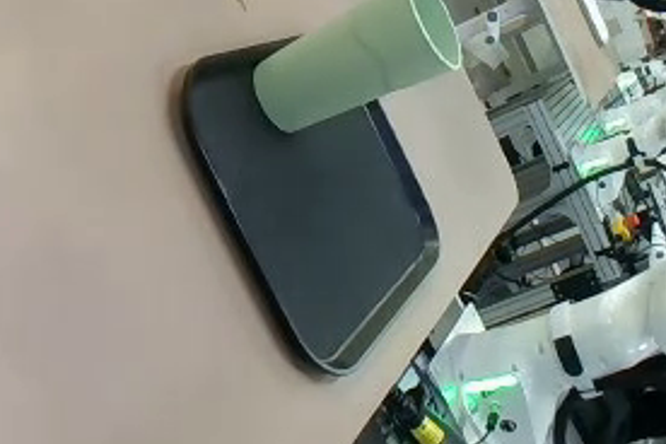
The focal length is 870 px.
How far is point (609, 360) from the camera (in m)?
1.137
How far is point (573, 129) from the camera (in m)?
2.919
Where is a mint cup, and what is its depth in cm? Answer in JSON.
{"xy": [396, 42], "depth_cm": 64.6}
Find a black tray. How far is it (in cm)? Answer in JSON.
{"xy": [322, 203], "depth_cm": 73.8}
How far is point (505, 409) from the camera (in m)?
1.153
